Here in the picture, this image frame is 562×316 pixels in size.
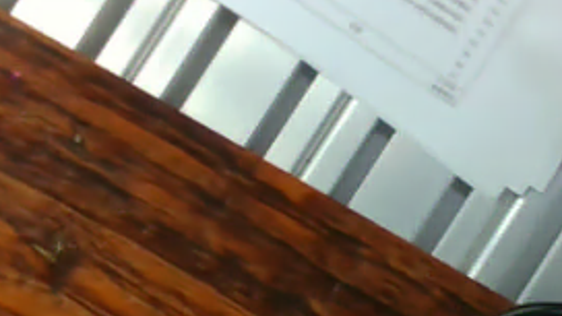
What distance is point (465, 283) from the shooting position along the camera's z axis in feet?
1.220

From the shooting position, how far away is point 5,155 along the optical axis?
15.64 inches

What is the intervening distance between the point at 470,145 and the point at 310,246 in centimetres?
7.7

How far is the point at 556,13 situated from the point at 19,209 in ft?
0.765

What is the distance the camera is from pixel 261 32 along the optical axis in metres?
0.391

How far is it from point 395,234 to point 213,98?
0.306 feet

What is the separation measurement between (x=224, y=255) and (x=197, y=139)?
0.049 metres

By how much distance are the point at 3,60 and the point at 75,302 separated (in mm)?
103

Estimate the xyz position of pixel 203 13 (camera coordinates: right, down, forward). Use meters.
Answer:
(-0.031, -0.059, 0.395)

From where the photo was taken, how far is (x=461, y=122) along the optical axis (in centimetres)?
37.8

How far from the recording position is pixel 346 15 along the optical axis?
0.387m

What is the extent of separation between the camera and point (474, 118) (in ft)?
1.237

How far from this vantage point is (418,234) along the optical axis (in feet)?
1.238

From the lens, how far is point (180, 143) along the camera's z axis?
1.280ft

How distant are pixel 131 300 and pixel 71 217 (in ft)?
0.137

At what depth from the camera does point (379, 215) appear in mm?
379

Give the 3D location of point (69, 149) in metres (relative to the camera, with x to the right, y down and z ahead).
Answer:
(-0.086, -0.003, 0.395)

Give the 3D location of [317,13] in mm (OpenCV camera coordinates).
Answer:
(15, -59, 388)
